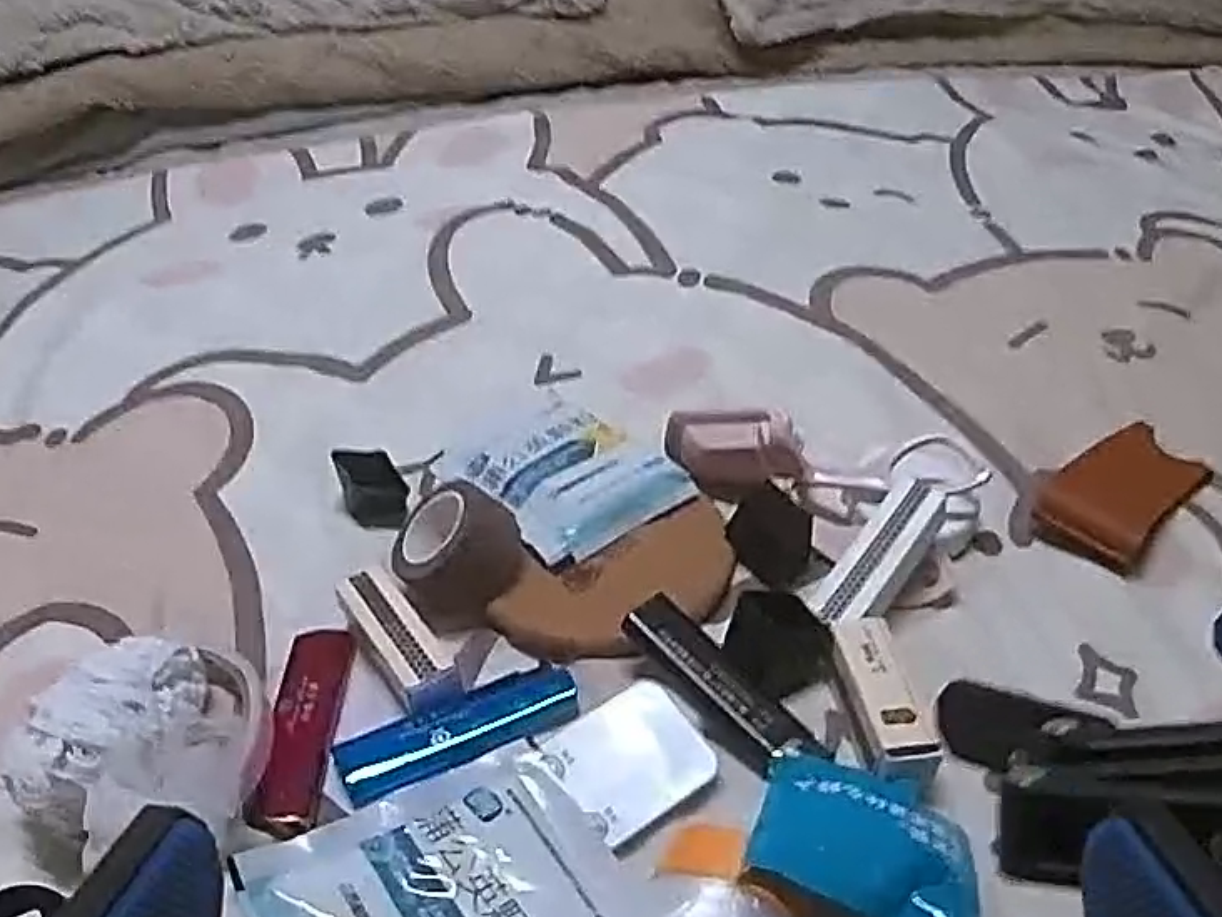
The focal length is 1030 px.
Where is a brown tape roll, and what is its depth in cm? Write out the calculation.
Location: (454, 555)
Edge pixels: (412, 597), (503, 506)
Apparent size = √((503 - 412)² + (597 - 506)²) = 129 px
True size ≈ 4.5 cm
Distance from the camera = focal length × true size / apparent size = 1030 × 4.5 / 129 = 35.9 cm
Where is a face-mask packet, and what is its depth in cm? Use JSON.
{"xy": [454, 894], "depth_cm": 26.3}
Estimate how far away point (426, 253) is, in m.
0.559
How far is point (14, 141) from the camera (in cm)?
64.5
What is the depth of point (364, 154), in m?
0.672
